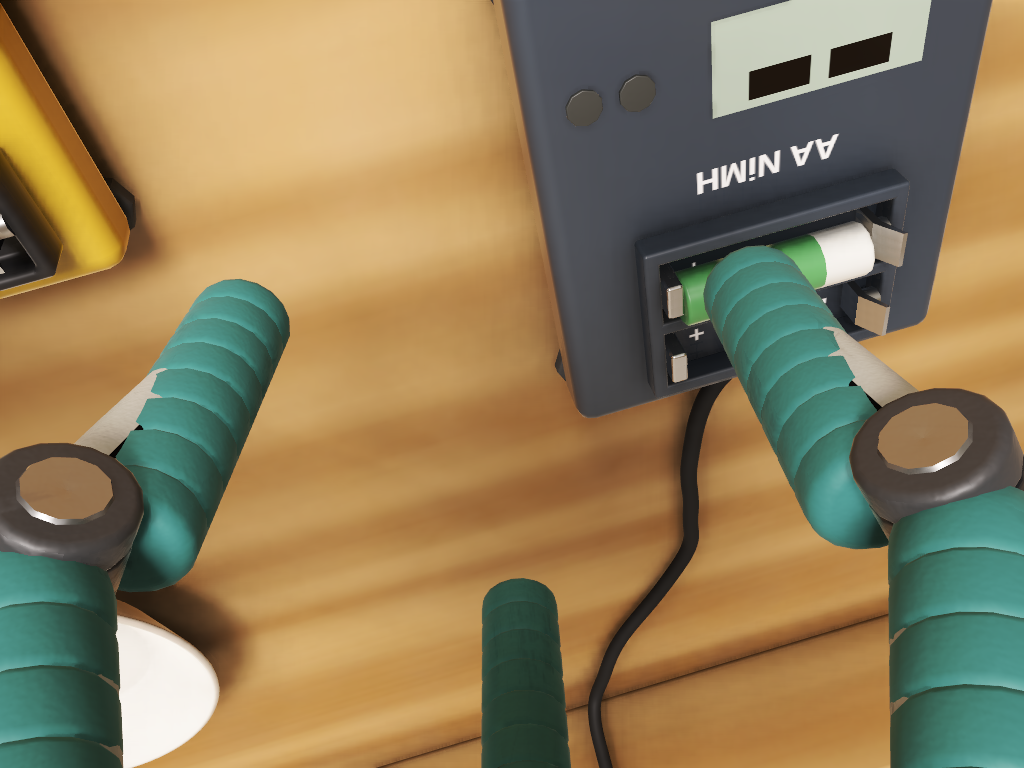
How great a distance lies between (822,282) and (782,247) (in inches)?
0.54

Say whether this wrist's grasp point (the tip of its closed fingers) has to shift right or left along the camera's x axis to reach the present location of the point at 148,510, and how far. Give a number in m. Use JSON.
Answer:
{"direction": "left", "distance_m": 0.034}

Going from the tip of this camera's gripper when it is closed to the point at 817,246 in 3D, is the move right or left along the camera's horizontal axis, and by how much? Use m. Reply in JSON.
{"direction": "right", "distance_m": 0.077}

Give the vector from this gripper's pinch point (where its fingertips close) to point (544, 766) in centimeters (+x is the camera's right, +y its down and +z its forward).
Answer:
(0.6, 4.6, -0.3)

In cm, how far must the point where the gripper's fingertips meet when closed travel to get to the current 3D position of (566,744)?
4.7

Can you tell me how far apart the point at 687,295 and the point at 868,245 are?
47 millimetres

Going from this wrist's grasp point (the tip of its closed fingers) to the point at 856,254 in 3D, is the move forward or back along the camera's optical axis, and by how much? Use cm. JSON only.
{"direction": "forward", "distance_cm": 8.3}

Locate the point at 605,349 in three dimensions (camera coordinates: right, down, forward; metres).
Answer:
(0.026, -0.009, 0.235)

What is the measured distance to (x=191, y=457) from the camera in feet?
0.297

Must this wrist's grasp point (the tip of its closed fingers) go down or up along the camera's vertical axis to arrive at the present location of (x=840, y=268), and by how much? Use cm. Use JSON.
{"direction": "up", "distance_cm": 3.9}

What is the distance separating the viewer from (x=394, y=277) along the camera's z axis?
23.3 centimetres

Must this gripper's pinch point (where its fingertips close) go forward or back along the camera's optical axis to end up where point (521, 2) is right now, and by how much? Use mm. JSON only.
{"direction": "forward", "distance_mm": 39}

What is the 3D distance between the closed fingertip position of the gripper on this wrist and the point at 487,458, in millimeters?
161

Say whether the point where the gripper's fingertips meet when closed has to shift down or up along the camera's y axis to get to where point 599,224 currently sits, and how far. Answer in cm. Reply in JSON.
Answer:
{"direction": "up", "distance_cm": 4.9}

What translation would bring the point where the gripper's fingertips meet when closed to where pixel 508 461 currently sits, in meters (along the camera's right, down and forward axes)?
(0.000, 0.016, 0.163)

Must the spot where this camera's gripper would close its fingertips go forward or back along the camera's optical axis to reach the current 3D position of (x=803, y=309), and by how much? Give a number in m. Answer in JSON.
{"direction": "back", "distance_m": 0.026}

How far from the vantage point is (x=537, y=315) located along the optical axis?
0.830 ft

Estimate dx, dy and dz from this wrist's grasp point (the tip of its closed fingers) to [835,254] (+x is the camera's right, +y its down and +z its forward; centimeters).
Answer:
(8.1, -4.2, 8.3)

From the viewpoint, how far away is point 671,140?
19.6 centimetres
